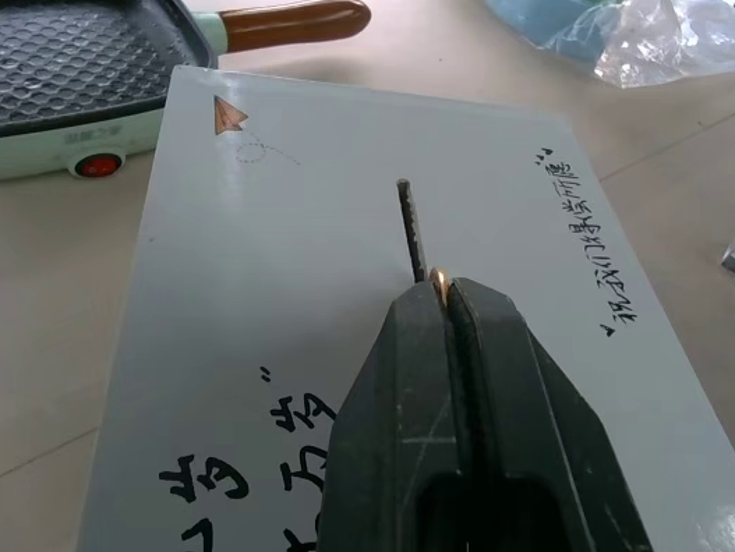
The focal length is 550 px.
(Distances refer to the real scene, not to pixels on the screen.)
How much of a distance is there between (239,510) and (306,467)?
0.042ft

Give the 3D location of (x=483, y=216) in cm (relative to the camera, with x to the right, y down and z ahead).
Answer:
(3.0, -1.6, 14.1)

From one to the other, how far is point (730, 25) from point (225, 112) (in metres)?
0.704

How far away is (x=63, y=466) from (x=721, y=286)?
392 millimetres

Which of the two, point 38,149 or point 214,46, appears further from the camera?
point 214,46

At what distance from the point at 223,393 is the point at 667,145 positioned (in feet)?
1.545

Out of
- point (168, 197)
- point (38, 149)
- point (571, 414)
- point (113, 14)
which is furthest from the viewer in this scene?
point (113, 14)

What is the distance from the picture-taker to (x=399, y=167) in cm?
14.7

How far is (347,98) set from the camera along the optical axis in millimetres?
162

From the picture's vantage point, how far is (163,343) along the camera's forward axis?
10.4 cm

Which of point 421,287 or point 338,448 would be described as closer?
point 338,448

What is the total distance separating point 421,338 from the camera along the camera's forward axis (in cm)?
7.9

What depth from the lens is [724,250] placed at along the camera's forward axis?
1.236ft

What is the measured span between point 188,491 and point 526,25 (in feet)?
1.727

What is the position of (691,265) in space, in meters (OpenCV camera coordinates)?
(0.223, -0.007, 0.362)

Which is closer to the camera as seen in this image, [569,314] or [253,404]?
[253,404]

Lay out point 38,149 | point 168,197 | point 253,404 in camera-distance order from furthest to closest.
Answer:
point 38,149
point 168,197
point 253,404

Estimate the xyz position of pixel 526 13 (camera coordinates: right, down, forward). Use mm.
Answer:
(150, -250, 499)

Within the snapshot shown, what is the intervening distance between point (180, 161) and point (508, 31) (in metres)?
0.480

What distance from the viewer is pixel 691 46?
21.97 inches

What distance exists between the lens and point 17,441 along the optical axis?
8.86 inches

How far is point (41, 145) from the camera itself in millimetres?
278

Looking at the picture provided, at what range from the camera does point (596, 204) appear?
0.154 meters
